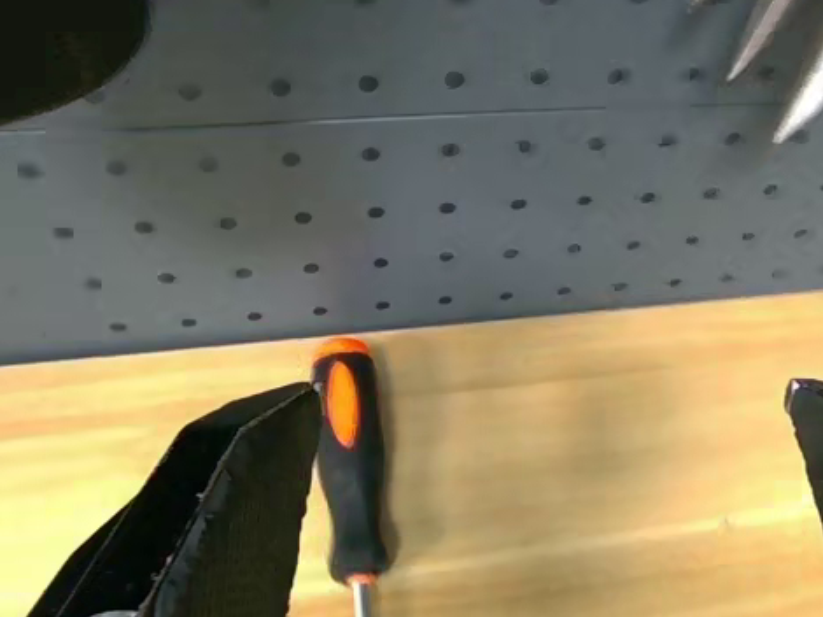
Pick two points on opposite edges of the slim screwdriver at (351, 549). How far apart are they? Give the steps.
Actual size ≈ 1.7 cm
Endpoints: (331, 551), (383, 547)
Size in the image = √((383 − 331)² + (551 − 547)²) = 52 px
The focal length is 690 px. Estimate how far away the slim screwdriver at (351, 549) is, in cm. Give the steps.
Depth = focal length × actual size / size in the image = 690 × 1.7 / 52 = 22.6 cm
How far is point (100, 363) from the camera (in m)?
0.26
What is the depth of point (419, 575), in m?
0.22
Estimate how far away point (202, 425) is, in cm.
7.9
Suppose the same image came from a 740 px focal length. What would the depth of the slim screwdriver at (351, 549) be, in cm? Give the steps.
Depth = focal length × actual size / size in the image = 740 × 1.7 / 52 = 24.2 cm
